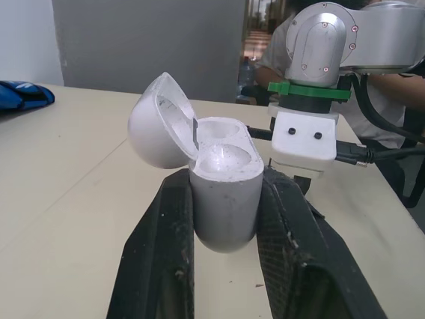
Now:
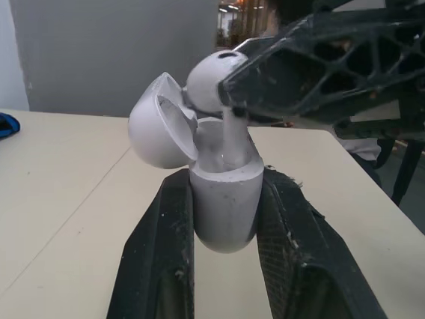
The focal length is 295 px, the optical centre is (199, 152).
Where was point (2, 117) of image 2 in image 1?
[40, 90]
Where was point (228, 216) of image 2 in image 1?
moved
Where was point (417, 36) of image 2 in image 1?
moved
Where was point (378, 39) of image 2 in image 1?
moved
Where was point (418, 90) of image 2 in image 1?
moved
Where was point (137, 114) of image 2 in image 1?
on the gripper
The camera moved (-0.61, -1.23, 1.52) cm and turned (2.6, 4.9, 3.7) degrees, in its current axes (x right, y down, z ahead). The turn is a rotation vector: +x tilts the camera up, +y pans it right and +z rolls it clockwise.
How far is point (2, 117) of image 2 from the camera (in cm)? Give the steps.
Same point in image 1: (40, 90)
Lens distortion: small
Corrected for the turn = (40, 90) rotated by (-2.6, -4.9, -3.7) degrees = (4, 113)
Disparity in y = 113 - 117 = -4 px, too small to triangulate
Depth ~ 51.3 cm
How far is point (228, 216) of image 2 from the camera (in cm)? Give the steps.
Same point in image 1: it moved, so can't triangulate
Depth ~ 7.7 cm
